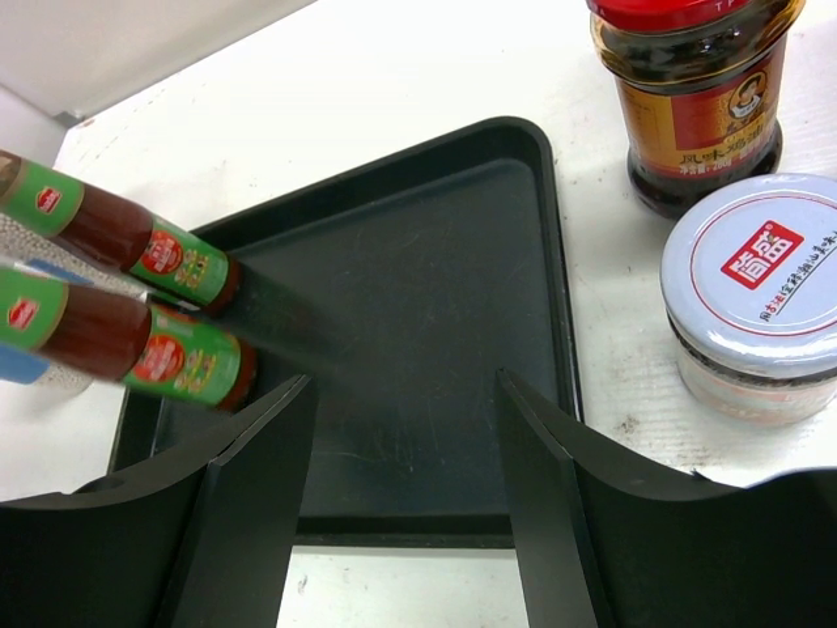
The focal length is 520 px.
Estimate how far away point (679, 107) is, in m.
0.19
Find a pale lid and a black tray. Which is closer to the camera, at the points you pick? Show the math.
Pale lid: pixel (748, 275), depth ≈ 14.8 cm
Black tray: pixel (416, 262), depth ≈ 33.1 cm
Depths: 14.8 < 33.1
Closer: pale lid
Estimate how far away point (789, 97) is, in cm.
25.6
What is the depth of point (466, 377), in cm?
28.7
